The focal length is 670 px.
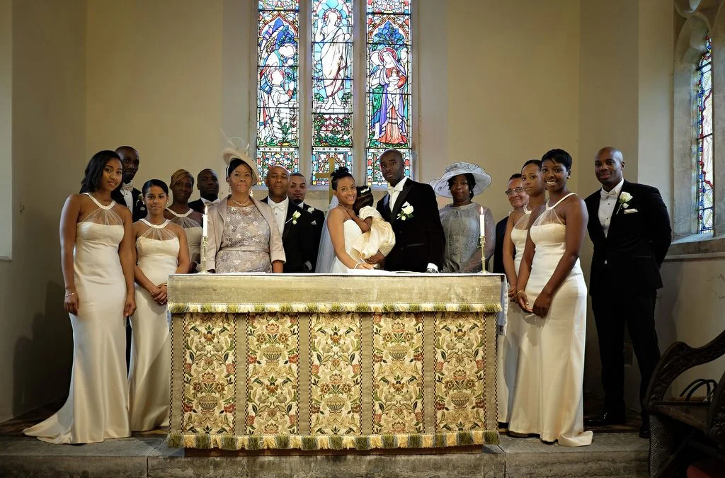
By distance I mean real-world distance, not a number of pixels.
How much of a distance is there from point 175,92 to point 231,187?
330 cm

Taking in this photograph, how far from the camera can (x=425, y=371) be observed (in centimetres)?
390

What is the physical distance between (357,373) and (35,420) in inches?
114

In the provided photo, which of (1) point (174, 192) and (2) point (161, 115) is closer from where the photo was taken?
(1) point (174, 192)

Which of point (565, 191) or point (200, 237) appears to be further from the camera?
point (200, 237)

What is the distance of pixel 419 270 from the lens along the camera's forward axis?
537 centimetres

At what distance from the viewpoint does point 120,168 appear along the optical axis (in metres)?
4.55

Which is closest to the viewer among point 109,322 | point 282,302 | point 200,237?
point 282,302

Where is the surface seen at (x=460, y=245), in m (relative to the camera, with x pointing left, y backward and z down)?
(-0.83, -5.64, 0.05)

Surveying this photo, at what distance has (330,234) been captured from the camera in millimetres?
4621

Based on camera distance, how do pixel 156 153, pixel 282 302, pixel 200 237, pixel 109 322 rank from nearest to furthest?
pixel 282 302 → pixel 109 322 → pixel 200 237 → pixel 156 153

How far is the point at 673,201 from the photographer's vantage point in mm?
5930

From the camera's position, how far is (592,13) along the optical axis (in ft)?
24.1

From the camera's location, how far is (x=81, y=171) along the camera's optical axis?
7.13 m

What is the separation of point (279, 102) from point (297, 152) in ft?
2.15

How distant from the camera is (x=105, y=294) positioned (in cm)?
455

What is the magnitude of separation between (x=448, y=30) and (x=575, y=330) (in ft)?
15.2

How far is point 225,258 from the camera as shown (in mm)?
4703

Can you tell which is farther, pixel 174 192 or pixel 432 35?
pixel 432 35

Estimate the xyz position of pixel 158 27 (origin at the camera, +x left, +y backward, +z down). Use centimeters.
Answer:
(234, -767, -242)

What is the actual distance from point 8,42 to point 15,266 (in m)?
1.84

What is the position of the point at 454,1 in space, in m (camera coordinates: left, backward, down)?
(-1.09, -7.91, -2.80)

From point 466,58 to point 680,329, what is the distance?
3.97 metres
